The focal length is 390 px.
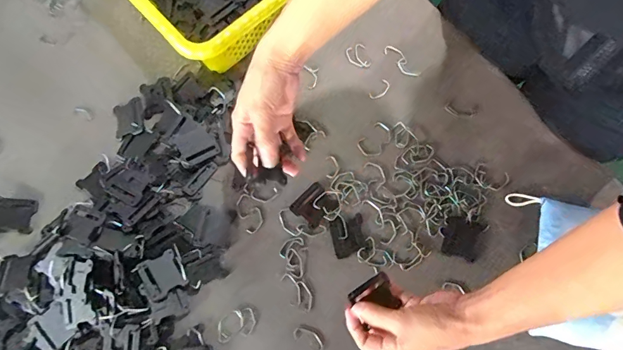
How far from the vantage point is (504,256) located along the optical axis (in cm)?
47.4

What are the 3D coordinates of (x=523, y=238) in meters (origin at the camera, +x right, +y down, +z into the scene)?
(0.272, 0.081, 0.478)

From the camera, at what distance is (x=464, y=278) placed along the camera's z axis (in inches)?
18.38

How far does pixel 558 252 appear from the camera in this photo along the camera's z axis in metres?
0.303

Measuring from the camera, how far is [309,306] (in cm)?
46.8

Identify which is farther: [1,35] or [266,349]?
[1,35]

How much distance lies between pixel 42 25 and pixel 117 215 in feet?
1.069

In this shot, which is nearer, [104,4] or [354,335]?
[354,335]

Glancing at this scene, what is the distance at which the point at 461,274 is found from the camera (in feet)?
1.538

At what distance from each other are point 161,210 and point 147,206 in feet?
0.053

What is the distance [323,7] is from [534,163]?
1.118 feet

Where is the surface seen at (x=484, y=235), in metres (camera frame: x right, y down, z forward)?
(0.222, 0.078, 0.482)

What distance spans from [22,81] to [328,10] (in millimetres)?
460

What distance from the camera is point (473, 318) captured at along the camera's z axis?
12.64 inches

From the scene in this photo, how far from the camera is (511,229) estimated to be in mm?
483

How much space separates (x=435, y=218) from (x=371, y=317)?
180mm

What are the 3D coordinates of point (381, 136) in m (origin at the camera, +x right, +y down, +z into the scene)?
(0.096, -0.052, 0.529)

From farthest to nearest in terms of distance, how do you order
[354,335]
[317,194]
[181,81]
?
[181,81], [317,194], [354,335]

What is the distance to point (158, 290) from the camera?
1.549 ft

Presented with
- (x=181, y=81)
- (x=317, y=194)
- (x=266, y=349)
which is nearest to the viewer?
(x=266, y=349)

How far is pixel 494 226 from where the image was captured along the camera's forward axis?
1.593 ft

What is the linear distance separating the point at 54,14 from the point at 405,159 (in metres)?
0.547

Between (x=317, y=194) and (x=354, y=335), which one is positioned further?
(x=317, y=194)
